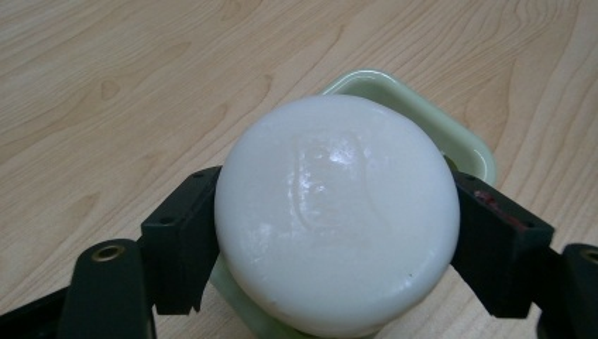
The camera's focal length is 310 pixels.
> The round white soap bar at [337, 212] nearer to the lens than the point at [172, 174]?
yep
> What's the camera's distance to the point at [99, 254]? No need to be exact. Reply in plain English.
The point at [99, 254] lies at roughly 6 cm from the camera.
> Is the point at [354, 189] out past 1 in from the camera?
yep
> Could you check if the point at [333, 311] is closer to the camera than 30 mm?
nope
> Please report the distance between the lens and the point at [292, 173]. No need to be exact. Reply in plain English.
In camera coordinates, the point at [292, 173] has a depth of 8 cm.
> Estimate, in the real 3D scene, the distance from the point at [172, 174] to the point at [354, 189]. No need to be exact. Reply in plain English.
The estimated distance from the point at [354, 189] to the point at [172, 174] is 12 cm.
